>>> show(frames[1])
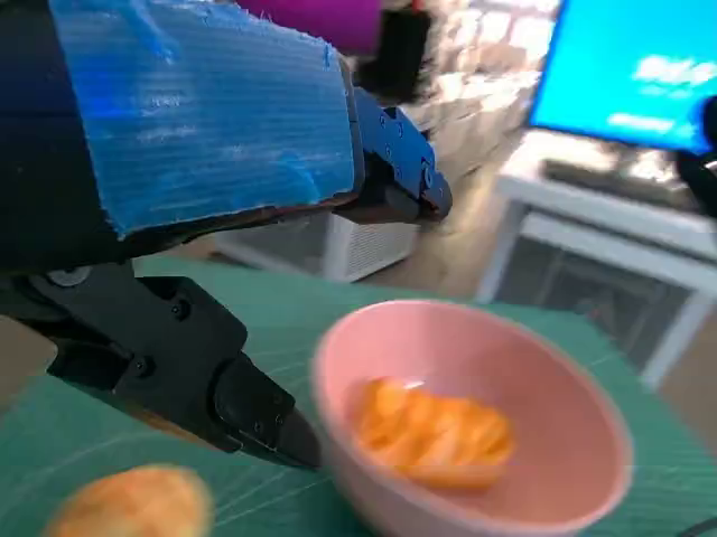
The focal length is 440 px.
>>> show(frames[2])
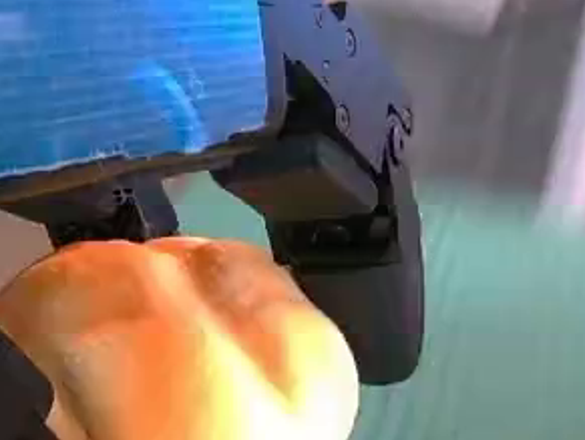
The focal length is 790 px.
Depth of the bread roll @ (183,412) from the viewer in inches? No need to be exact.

About 4 inches.

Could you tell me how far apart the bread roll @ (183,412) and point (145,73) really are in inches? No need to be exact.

I'd say 2 inches.

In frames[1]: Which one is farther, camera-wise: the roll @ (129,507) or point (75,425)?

Point (75,425) is further.

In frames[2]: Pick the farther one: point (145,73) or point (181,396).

Point (181,396) sits farther back.

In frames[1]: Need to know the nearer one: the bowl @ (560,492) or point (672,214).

Closer: the bowl @ (560,492)

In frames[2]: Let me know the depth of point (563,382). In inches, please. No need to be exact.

Approximately 13 inches.

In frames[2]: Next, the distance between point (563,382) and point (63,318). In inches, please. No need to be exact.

The distance is about 11 inches.

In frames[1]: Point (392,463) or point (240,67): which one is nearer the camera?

The closer one is point (240,67).

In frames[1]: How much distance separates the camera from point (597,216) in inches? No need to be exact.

I'd say 41 inches.

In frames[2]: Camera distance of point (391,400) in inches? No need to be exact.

Somewhere near 12 inches.

